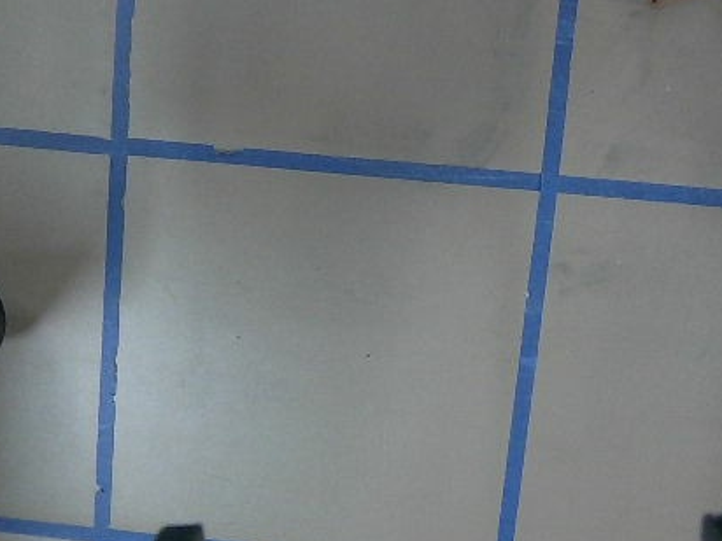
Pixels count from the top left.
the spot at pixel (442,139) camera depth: 45 cm.
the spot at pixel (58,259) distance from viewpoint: 48 cm.
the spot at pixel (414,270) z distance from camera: 46 cm.
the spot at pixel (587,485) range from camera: 48 cm.
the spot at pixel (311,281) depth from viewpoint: 47 cm.
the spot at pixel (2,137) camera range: 47 cm.
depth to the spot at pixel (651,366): 46 cm.
